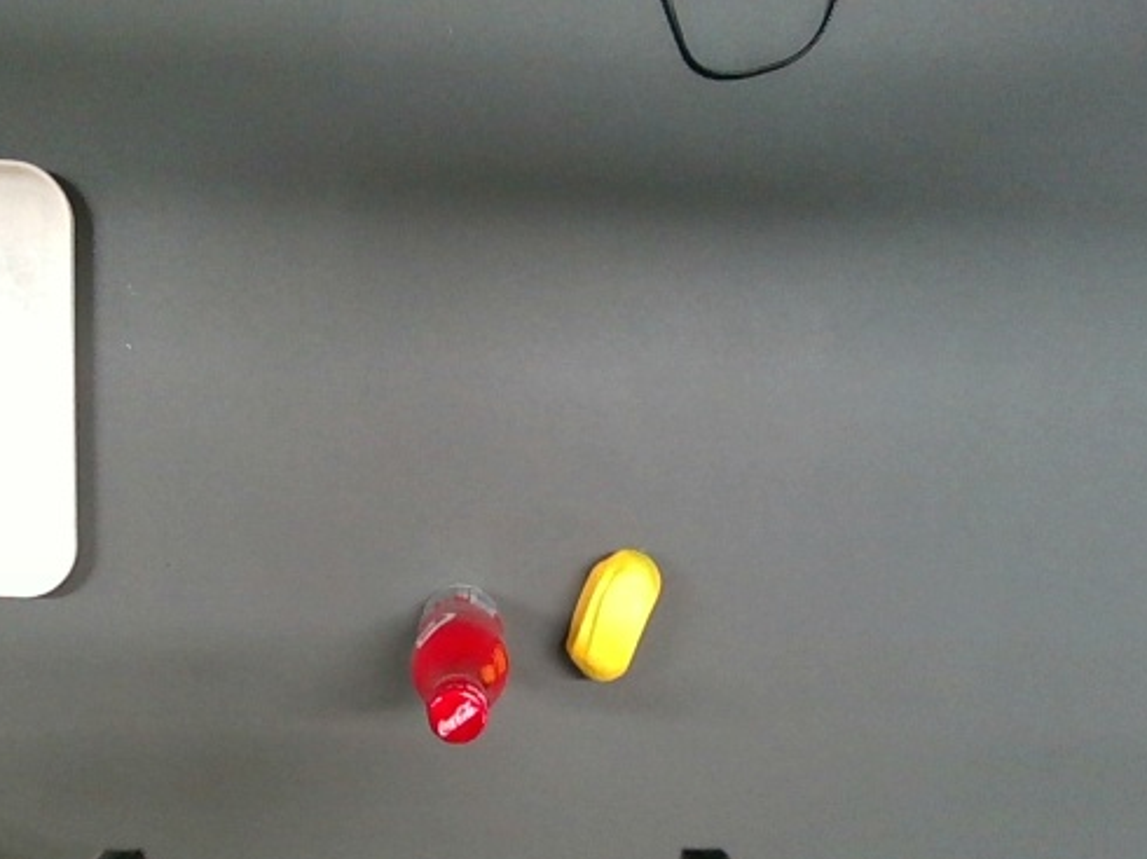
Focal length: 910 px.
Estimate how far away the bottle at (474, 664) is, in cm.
48.3
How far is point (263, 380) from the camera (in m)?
0.557
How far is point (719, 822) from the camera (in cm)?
60.5
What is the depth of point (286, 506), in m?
0.570
